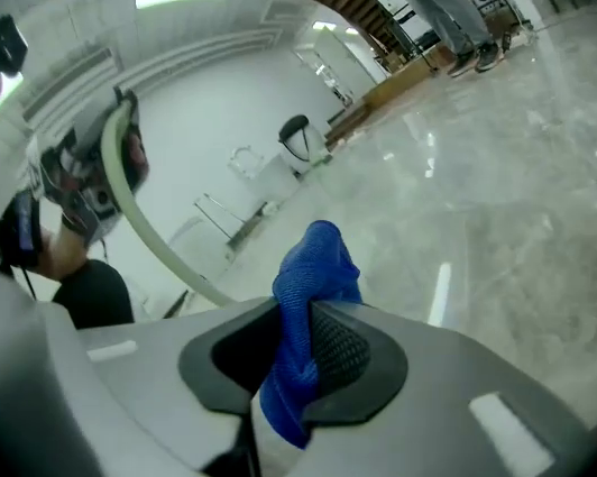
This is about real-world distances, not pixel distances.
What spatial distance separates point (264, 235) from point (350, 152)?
2.967 ft

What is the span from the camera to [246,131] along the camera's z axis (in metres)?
2.175

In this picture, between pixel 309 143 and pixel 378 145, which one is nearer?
pixel 378 145

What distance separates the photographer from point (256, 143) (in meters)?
2.251

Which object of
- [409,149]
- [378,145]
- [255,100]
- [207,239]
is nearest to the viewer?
[409,149]

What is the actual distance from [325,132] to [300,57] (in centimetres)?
225.3

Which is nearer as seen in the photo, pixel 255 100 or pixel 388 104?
pixel 388 104

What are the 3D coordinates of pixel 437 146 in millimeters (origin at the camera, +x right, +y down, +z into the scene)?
(413, -257, 368)

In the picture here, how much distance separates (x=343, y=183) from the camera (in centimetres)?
76.2

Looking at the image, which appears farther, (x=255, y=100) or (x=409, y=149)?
(x=255, y=100)

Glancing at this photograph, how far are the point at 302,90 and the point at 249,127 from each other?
5.337 ft

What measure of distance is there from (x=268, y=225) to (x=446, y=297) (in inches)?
51.64

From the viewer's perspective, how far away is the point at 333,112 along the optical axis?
10.015ft

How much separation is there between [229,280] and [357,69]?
4.882 meters

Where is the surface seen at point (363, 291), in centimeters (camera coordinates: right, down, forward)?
(11.3, 9.5, 28.7)

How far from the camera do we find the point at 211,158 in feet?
6.445

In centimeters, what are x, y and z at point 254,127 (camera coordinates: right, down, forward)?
(-69.8, -170.8, 223.0)

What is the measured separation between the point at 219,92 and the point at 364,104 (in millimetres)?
2312

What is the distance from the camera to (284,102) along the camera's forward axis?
2472mm

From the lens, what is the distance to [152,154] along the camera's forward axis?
5.185ft

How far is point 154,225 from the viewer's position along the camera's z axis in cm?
164.3

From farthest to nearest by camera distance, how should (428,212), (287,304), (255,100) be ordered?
(255,100) > (428,212) > (287,304)

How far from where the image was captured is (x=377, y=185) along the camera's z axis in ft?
1.646
